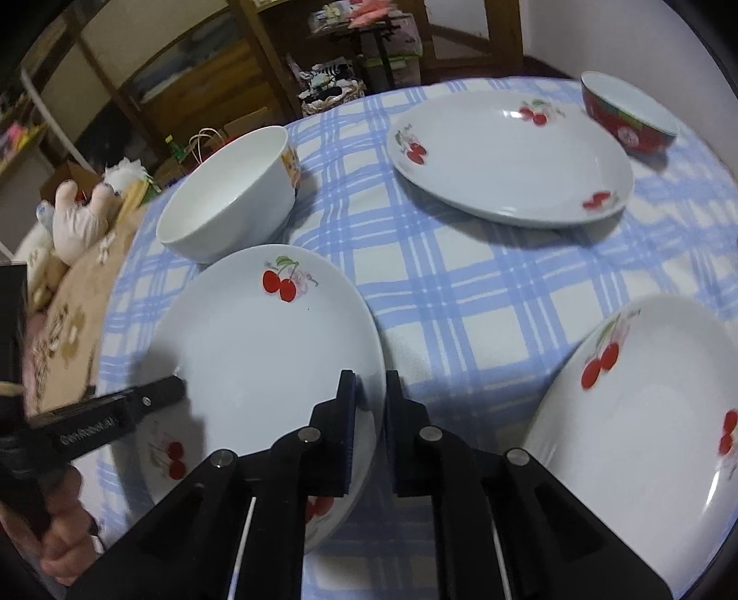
From the viewpoint of this photo, pixel column 187, row 345 is 177 mm away.
Pixel column 526, row 339 and pixel column 213, row 317 sit about 196 mm from each other.
The distance from the camera to pixel column 188, row 117 is 931 mm.
The direct distance between pixel column 188, row 117 and pixel column 188, row 125 works out to 46 mm.
